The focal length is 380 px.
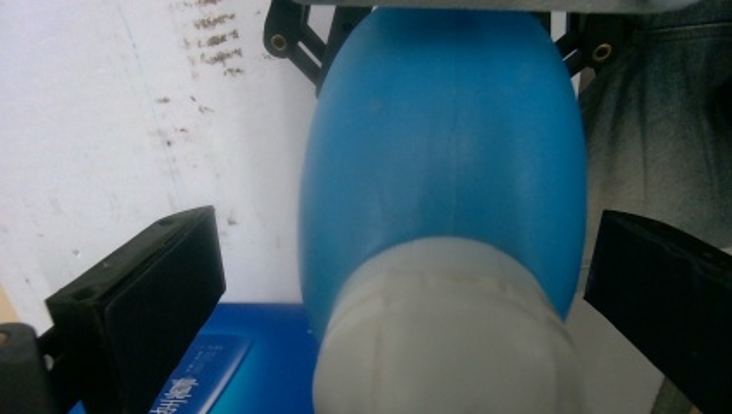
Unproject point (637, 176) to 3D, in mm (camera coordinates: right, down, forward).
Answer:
(279, -31, 382)

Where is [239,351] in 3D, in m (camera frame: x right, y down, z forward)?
(-0.095, 0.108, 0.280)

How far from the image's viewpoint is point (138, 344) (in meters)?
0.065

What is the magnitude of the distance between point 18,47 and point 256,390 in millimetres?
295

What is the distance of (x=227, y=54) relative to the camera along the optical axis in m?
0.256

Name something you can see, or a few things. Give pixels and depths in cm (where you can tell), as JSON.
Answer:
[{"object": "white cap", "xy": [446, 345]}, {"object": "blue box", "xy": [216, 371], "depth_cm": 26.2}]

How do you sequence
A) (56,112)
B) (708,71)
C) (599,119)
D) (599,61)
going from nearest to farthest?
(599,61) < (56,112) < (708,71) < (599,119)

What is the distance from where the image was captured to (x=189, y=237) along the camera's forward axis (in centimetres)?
8.0

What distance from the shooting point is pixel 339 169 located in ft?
0.252

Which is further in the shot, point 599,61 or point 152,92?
point 152,92

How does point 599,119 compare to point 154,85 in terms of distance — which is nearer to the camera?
point 154,85

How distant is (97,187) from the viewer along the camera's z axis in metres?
0.305

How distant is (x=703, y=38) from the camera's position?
327 mm

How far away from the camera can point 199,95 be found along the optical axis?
0.881 feet

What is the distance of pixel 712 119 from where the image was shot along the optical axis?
343mm

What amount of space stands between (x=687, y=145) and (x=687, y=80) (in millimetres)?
61

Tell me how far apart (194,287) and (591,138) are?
432 mm

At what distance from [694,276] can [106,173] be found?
0.357 metres
